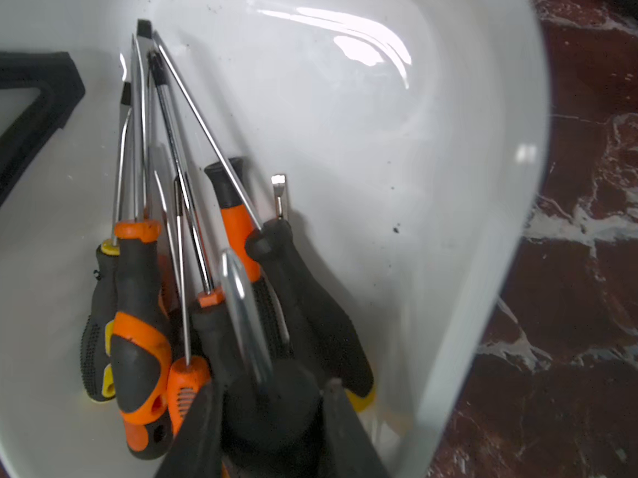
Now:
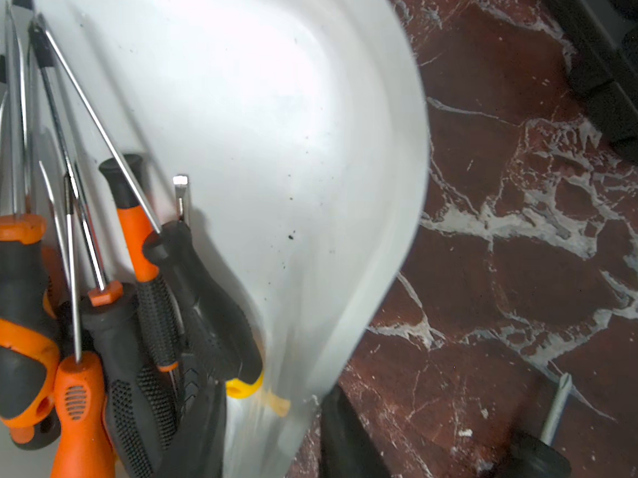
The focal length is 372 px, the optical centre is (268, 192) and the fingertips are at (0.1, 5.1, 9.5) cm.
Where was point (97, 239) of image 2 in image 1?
[204, 243]
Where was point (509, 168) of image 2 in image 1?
[601, 166]
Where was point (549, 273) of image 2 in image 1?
out of view
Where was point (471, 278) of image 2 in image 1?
[574, 288]
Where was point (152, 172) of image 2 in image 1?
[252, 176]
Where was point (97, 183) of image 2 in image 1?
[204, 189]
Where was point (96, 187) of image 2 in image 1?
[203, 194]
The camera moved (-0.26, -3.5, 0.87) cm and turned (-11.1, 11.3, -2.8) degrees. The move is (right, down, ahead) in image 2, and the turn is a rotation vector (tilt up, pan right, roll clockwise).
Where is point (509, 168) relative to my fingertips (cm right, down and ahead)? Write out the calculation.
Same point in image 1: (601, 166)
Lens distortion: small
Corrected for the turn = (601, 166) rotated by (11.1, -11.3, 2.8) degrees = (496, 113)
Parallax in y = 113 - 168 = -55 px
Pixels from centre = 113 - 192 = -79 px
Depth = (focal length × move down - pixels from centre × move ahead) / parallax = (372 × (-3.5) - (-79) × 0.87) / (-55) = (-1302 - (-68.73)) / (-55) = -1233.27 / (-55) = 22.4 cm
Right of the camera = (x - centre x) × depth / focal length = (509 - 268) × 22.4 / 372 = 14.5 cm
Down from the camera = (y - centre y) × depth / focal length = (168 - 192) × 22.4 / 372 = -1.4 cm
From the fingertips = (right, down, depth) - fingertips = (14.5, -1.4, 22.4) - (0.1, 5.1, 9.5) = (14.4, -6.5, 12.9) cm
Is that point where the fingertips would close? no
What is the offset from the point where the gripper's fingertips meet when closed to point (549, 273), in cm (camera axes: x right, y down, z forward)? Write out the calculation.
Same point in image 1: out of view, so can't triangulate
Depth by eye ≈ 22.3 cm
Right of the camera ≈ 16.9 cm
Down from the camera ≈ 4.6 cm
From the fingertips = (right, down, depth) - fingertips = (16.9, 4.6, 22.3) - (0.1, 5.1, 9.5) = (16.8, -0.5, 12.8) cm
Is that point where the fingertips would close? no
